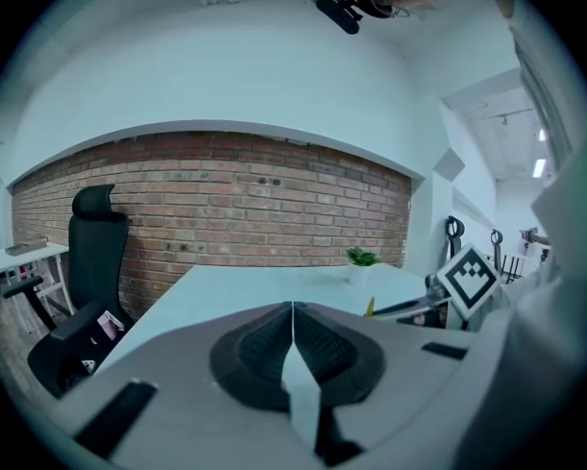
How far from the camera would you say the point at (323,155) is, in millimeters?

Close to 733 mm.

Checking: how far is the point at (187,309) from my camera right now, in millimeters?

Maybe 335 mm.

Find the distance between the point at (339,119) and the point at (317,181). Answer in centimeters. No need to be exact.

It's about 34 cm.

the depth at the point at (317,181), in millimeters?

747 mm or so.

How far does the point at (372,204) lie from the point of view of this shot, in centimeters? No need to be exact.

Close to 85 cm.

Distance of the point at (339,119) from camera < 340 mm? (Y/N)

N.

